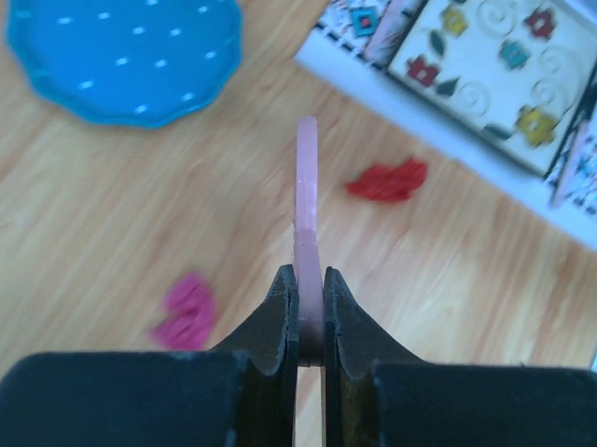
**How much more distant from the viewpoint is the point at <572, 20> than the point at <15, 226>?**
around 4.5 inches

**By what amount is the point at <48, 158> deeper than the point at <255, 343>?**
around 10.9 inches

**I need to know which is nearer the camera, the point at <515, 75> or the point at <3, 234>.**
the point at <3, 234>

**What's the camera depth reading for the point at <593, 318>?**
around 16.5 inches

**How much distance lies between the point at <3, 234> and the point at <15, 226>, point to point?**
around 0.4 inches

